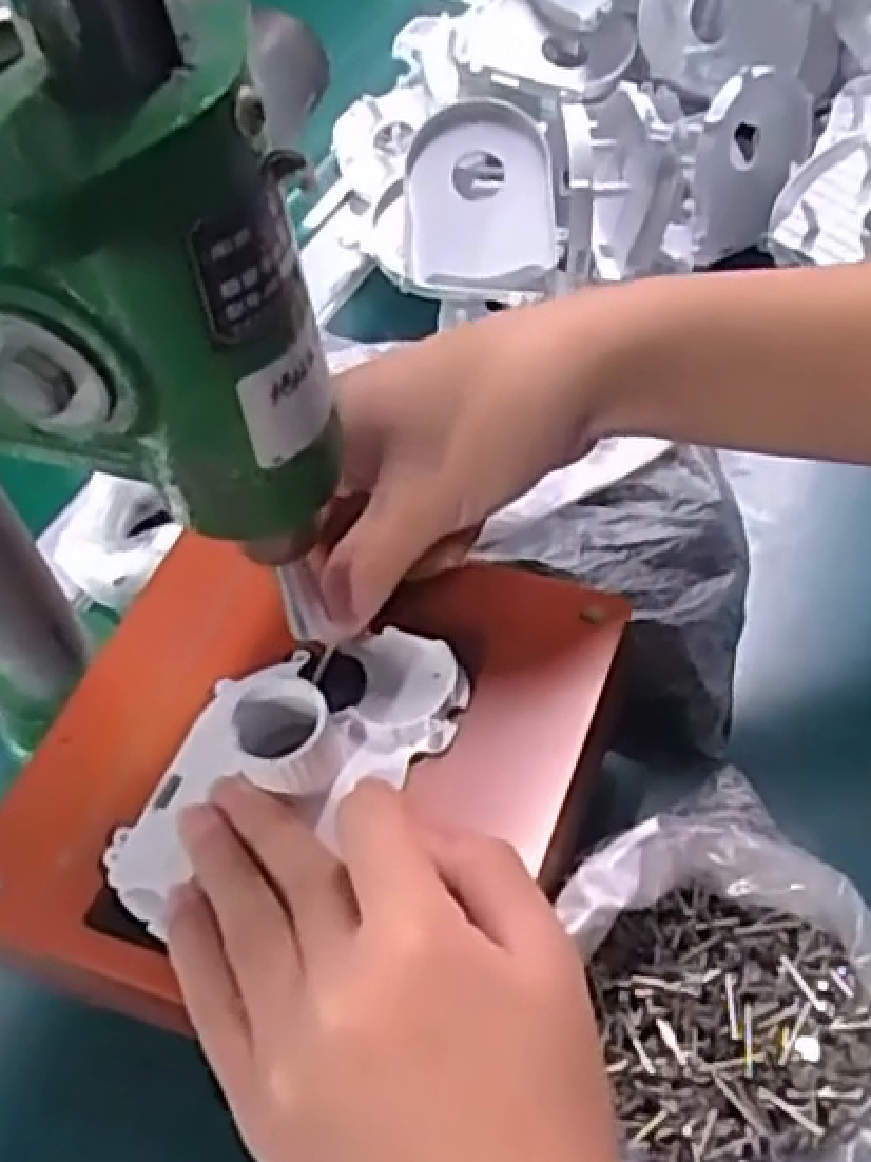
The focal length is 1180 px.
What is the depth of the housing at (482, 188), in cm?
53.1
